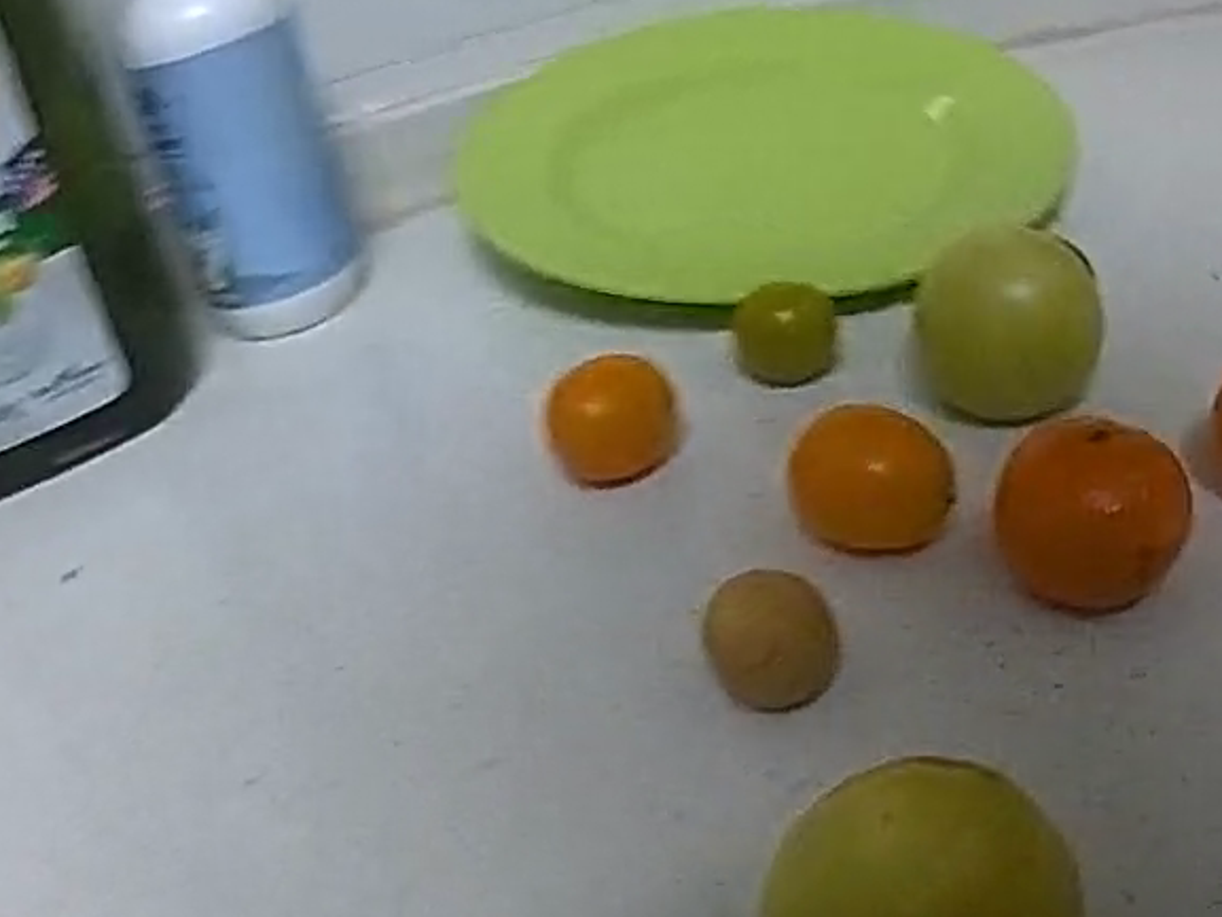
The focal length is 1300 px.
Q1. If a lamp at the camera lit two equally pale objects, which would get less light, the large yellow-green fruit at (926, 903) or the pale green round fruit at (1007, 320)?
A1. the pale green round fruit

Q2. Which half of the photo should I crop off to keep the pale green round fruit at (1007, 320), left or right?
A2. left

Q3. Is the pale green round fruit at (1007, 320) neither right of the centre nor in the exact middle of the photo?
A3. no

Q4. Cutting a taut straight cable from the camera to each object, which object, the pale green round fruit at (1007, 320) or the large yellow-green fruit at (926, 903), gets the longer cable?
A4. the pale green round fruit

